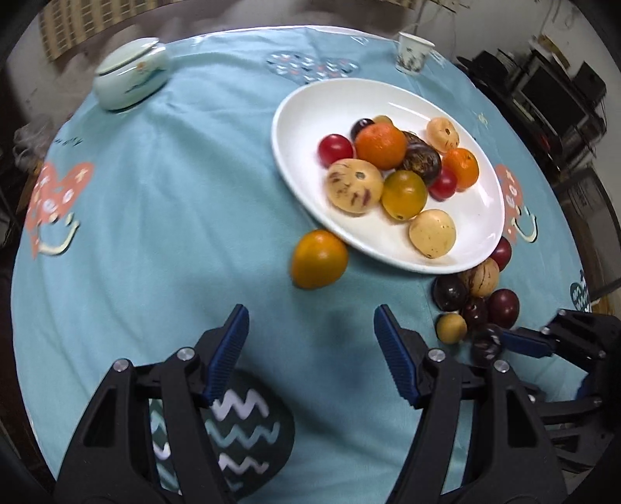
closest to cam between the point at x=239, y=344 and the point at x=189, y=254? The point at x=239, y=344 is in front.
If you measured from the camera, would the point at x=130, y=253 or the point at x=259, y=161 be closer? The point at x=130, y=253 is closest.
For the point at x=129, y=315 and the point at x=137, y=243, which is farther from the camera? the point at x=137, y=243
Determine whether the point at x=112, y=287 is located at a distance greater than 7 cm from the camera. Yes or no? Yes
